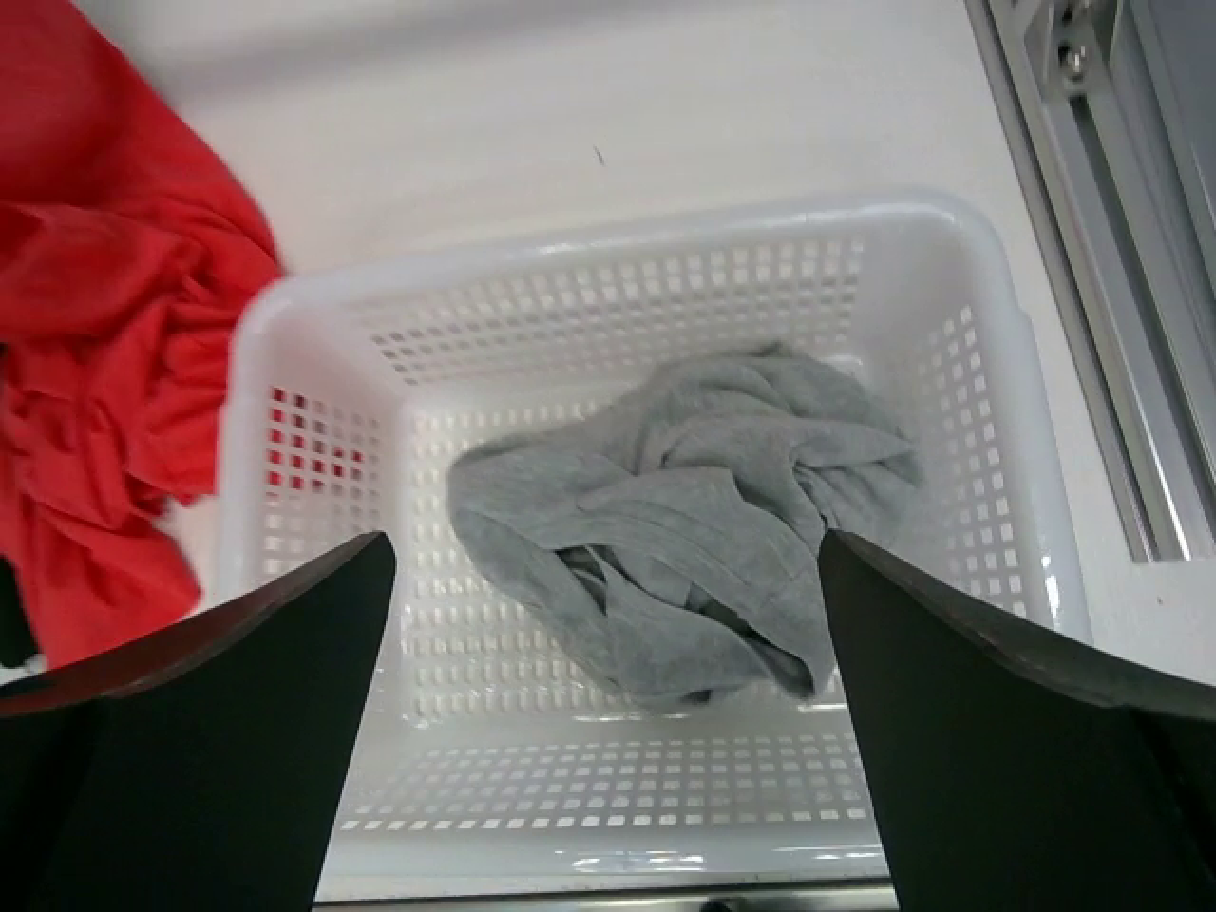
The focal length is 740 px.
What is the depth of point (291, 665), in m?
0.105
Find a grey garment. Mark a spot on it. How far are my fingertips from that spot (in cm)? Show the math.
Where the fingertips would meet: at (603, 553), depth: about 14.9 cm
Grey garment: at (656, 527), depth: about 32.5 cm
Forward = object depth - fingertip depth = 32.5 - 14.9 = 17.6 cm
Right of the fingertips: about 2.2 cm
Down from the fingertips: about 0.9 cm
Total distance = sqrt(forward^2 + right^2 + down^2) = sqrt(17.6^2 + 2.2^2 + 0.9^2) = 17.8 cm
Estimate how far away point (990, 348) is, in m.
0.298
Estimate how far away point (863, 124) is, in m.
0.441
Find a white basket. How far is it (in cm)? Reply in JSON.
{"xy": [504, 778], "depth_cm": 34.0}
